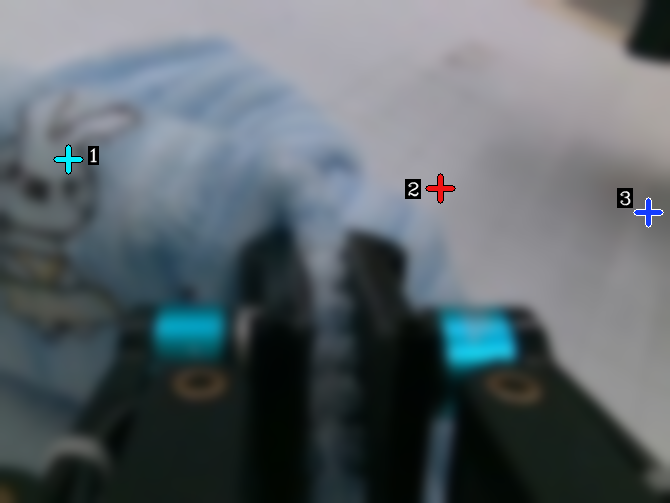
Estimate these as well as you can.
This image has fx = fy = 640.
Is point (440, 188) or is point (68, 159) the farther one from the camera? point (440, 188)
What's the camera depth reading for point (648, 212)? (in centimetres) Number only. 33.3
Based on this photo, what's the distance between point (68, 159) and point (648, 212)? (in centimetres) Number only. 29.3
